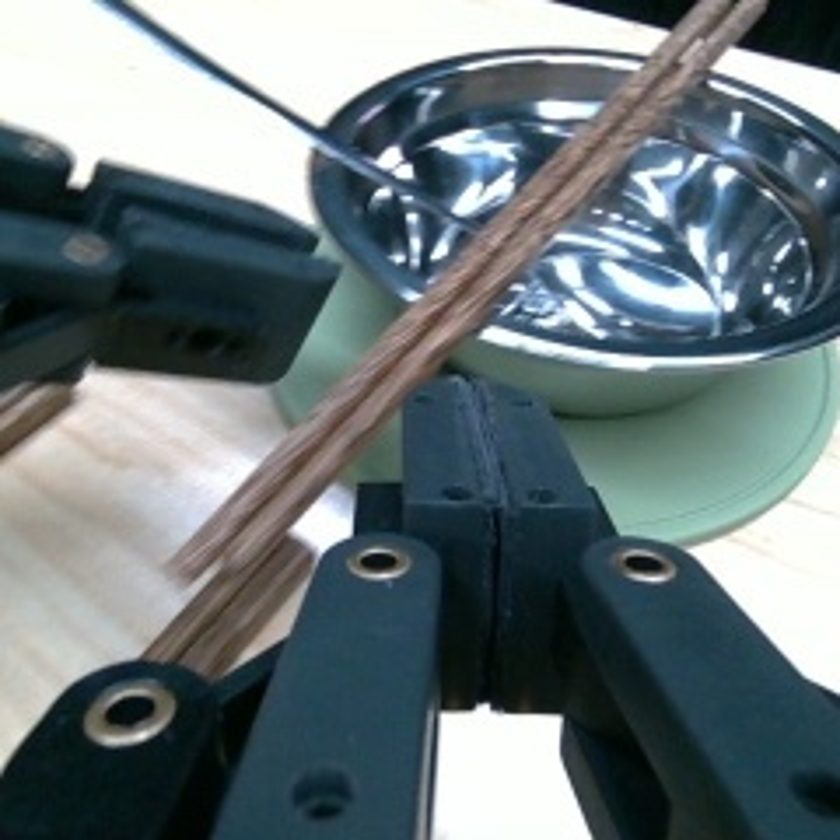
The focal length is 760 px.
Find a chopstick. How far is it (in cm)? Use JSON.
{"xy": [243, 533], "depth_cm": 10.7}
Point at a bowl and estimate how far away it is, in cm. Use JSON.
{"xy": [729, 257], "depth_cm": 20.6}
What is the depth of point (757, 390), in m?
0.198
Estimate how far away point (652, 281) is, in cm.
21.3
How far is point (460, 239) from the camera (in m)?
0.209
